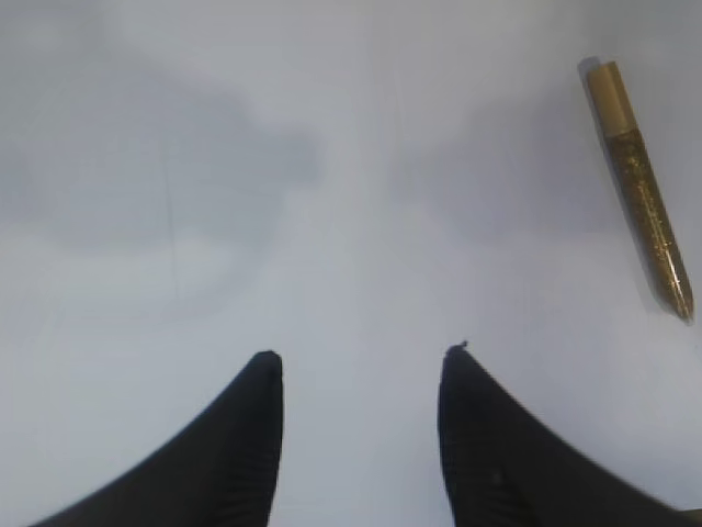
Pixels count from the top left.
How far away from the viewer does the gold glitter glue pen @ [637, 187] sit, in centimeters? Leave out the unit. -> 25
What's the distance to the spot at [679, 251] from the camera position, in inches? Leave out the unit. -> 10
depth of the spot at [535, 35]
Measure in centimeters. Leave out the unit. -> 24
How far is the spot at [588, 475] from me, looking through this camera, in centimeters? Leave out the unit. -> 7
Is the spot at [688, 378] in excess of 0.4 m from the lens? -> No
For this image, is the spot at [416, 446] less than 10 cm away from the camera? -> No
